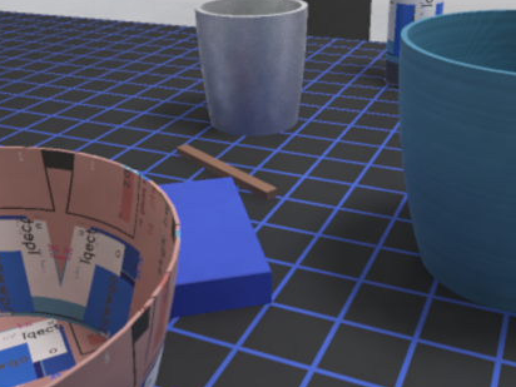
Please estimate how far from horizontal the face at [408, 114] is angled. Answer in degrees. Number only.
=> 86
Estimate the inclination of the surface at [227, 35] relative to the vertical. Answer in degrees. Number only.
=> 2
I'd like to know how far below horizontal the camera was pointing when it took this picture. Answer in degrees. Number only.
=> 26
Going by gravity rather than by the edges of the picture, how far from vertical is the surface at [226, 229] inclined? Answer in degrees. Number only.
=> 90
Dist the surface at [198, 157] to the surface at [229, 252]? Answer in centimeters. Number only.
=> 17
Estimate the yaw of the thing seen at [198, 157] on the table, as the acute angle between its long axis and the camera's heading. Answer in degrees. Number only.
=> 39
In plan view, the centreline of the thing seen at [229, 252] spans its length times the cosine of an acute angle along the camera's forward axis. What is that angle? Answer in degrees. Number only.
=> 11
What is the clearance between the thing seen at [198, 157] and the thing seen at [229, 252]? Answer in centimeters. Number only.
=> 2
